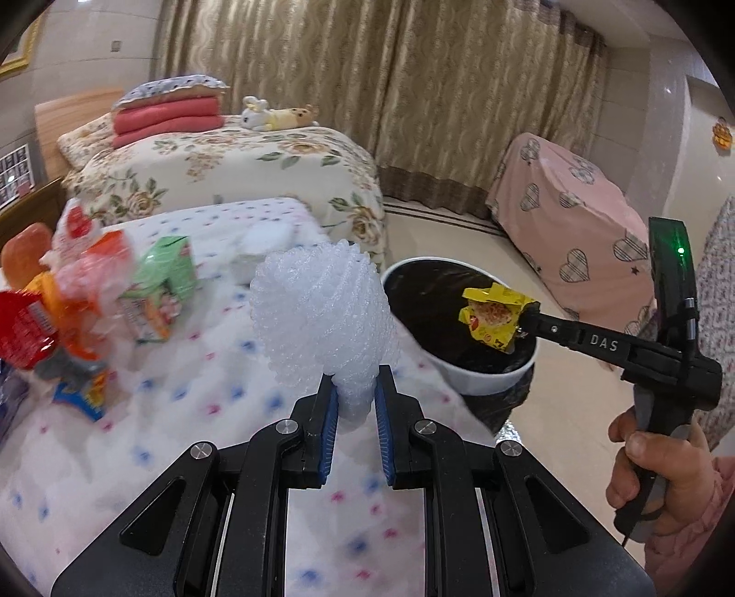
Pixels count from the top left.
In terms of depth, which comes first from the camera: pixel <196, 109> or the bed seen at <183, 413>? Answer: The bed seen at <183, 413>.
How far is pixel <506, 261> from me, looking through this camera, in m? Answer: 1.559 m.
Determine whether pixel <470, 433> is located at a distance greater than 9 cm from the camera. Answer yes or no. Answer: Yes.
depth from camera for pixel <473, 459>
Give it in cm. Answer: 6.6 cm.
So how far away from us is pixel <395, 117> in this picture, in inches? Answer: 63.5 in.
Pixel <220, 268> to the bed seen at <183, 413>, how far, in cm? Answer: 15.8 cm.
